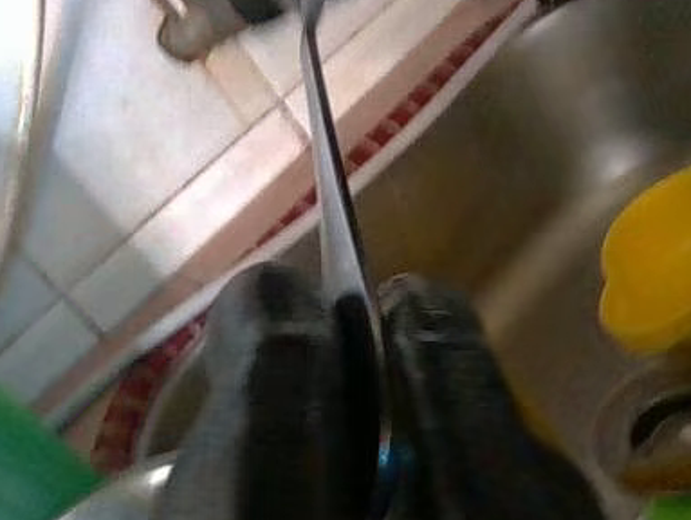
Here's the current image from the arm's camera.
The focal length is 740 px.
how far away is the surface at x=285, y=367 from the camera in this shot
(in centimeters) 7.2cm
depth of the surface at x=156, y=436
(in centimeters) 34.9cm
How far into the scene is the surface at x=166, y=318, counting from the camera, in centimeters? 39.1cm
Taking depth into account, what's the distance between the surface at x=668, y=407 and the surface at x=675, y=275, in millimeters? 69mm
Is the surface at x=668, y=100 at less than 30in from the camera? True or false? true
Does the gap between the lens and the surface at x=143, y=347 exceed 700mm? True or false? false
